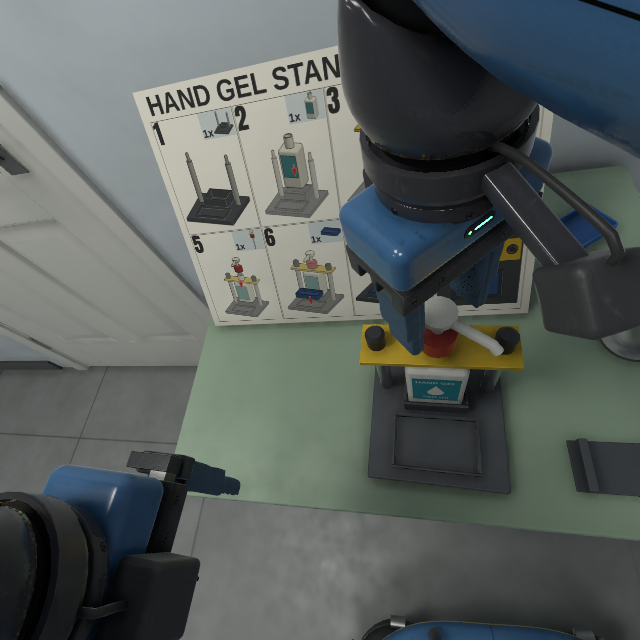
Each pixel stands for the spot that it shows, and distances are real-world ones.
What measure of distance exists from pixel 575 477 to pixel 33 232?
42.06 inches

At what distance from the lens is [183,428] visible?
1.612 ft

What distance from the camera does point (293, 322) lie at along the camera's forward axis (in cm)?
52.4

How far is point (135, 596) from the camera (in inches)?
5.95

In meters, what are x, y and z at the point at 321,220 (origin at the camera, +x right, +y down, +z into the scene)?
(0.002, -0.117, 0.439)

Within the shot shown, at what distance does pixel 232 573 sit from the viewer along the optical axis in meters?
1.11

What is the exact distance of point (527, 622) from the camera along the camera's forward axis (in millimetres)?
907

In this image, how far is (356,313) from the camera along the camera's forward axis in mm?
496

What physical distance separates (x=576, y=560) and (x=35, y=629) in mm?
1215

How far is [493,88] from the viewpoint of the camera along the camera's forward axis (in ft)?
0.38

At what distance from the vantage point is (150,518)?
179mm

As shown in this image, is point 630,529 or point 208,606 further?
point 208,606

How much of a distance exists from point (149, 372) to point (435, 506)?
143.0 cm

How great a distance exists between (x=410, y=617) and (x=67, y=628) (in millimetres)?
1116

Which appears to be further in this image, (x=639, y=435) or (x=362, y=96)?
(x=639, y=435)

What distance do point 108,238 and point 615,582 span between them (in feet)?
4.71

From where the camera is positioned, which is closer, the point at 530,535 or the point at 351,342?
the point at 351,342

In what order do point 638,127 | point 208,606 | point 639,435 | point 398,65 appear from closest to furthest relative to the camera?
point 638,127 < point 398,65 < point 639,435 < point 208,606

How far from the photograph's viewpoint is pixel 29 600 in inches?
4.63

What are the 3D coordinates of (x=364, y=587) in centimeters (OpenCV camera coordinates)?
(12.2, 73.1, 101.9)

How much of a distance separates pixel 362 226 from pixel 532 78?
103mm

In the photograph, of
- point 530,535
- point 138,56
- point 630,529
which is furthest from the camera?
point 530,535

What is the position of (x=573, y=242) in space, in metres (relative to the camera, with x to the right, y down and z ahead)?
(0.084, -0.026, 0.123)
